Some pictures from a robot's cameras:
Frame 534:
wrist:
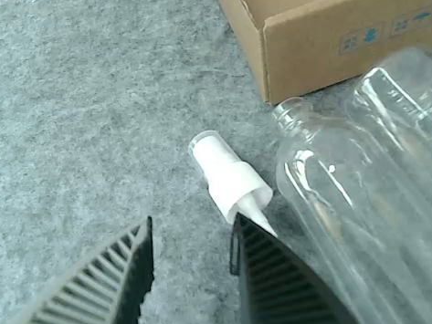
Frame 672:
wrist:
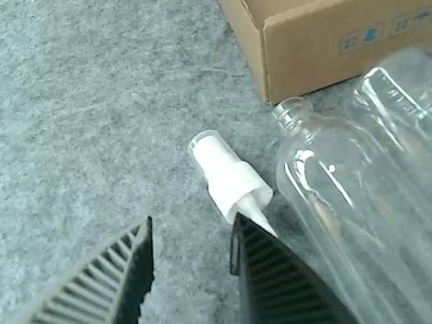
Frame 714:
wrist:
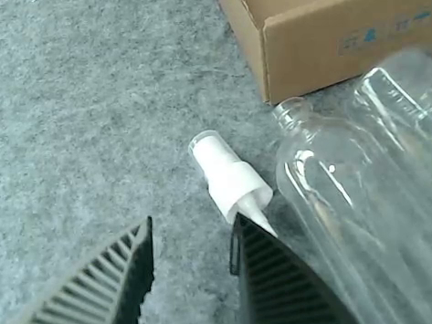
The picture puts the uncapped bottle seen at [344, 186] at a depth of 171 mm.
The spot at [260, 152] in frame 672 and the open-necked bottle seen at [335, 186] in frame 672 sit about 43 mm from each other.
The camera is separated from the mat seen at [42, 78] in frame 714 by 263 mm.
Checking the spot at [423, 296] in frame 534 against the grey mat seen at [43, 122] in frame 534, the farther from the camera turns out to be the grey mat seen at [43, 122] in frame 534.
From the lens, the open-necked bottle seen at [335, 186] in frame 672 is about 171 mm away.
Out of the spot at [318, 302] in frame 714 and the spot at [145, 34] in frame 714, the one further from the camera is the spot at [145, 34] in frame 714.
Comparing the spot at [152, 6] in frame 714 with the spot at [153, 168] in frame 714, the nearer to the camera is the spot at [153, 168] in frame 714.
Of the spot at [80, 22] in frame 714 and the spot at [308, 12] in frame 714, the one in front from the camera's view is the spot at [308, 12] in frame 714.
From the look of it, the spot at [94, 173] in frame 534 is 219 mm from the camera.
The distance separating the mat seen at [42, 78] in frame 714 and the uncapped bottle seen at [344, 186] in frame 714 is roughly 199 mm.
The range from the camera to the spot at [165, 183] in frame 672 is 206 mm.
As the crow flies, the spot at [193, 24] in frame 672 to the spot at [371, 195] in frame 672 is 151 mm.
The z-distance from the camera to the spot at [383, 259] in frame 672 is 157 mm.
